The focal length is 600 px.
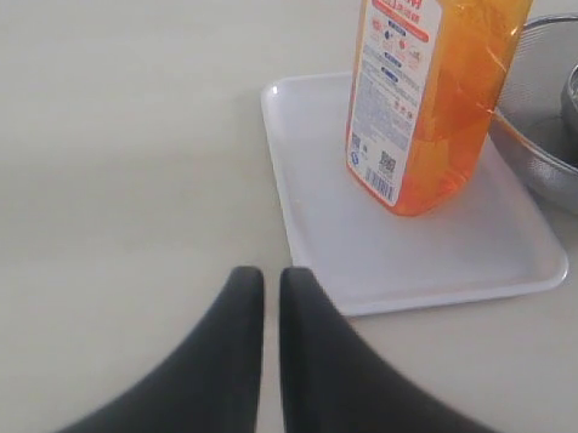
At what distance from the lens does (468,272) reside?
43.4 centimetres

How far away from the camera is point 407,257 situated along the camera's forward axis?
1.447 feet

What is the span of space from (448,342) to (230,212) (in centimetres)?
18.5

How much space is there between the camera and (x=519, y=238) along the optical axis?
453 mm

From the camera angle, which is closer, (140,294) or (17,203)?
(140,294)

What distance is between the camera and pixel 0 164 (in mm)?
499

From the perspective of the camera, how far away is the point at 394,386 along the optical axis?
71mm

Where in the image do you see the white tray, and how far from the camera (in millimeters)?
[311,200], 475 millimeters

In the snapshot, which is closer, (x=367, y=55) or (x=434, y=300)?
(x=367, y=55)

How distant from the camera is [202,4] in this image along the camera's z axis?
662 millimetres

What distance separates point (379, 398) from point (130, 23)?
0.640m

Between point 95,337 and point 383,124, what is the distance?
0.238m

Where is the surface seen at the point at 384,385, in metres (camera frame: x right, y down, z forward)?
(0.011, 0.020, 0.073)

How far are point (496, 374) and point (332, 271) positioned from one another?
0.404 feet

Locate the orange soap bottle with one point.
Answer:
(463, 78)

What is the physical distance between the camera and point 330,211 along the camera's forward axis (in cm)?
46.8

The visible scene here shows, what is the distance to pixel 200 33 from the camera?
2.051ft

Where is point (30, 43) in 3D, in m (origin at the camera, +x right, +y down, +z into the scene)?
(-0.269, -0.181, 0.612)

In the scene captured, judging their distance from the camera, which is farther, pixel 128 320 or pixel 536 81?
pixel 536 81
